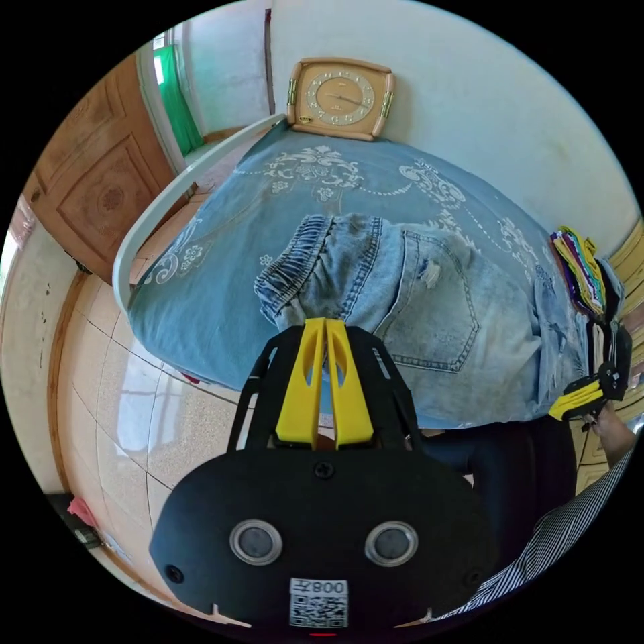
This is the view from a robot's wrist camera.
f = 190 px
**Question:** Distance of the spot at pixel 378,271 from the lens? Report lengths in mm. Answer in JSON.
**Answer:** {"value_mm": 286}

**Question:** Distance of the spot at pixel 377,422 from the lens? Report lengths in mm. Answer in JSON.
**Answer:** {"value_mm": 65}

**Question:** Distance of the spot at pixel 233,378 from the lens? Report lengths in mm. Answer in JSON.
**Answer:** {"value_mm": 281}

